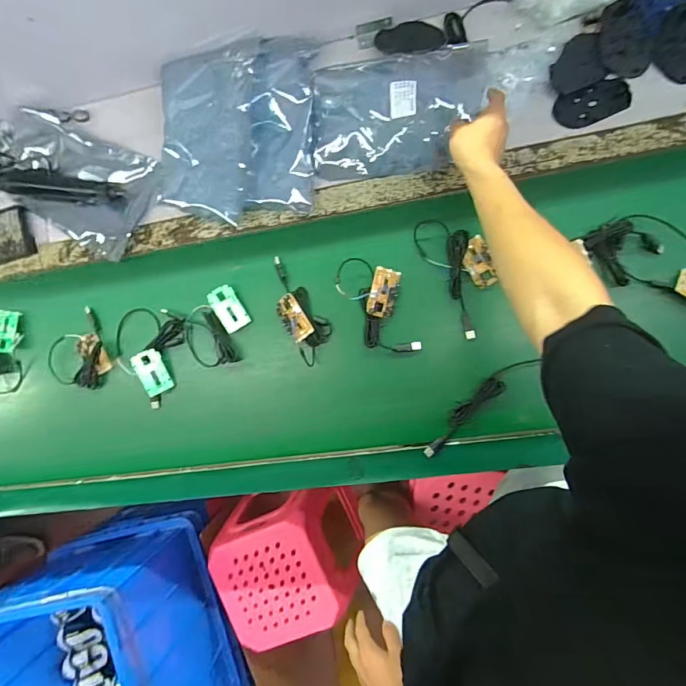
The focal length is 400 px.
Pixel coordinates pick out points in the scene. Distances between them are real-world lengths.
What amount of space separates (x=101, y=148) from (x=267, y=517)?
928mm

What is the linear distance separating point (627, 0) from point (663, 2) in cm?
5.3

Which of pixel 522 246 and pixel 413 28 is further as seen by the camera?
pixel 413 28

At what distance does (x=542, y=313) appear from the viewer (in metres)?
0.386

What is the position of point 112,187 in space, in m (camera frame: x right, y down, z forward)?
(-0.429, -0.290, 0.752)

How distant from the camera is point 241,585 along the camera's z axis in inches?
41.71

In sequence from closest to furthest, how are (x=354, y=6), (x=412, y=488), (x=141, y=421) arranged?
(x=354, y=6)
(x=141, y=421)
(x=412, y=488)

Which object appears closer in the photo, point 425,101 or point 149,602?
point 425,101

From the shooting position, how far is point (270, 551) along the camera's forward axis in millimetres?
1041

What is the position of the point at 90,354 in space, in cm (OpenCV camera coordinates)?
(-47.0, 2.1, 75.2)

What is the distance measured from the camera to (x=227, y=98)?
662mm

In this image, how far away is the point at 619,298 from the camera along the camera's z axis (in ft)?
2.380

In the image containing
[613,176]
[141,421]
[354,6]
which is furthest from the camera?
[141,421]

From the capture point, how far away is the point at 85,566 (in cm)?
106.2

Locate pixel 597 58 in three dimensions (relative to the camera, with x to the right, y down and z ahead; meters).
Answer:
(0.421, -0.470, 0.668)

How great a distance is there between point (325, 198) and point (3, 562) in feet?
6.766

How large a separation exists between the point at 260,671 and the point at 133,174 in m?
1.285

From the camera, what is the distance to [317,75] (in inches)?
27.47

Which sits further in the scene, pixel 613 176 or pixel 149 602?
pixel 149 602

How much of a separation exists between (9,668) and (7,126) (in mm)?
1291

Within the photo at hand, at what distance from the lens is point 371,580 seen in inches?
29.30

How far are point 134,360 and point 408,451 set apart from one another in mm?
505

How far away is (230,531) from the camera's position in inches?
42.65
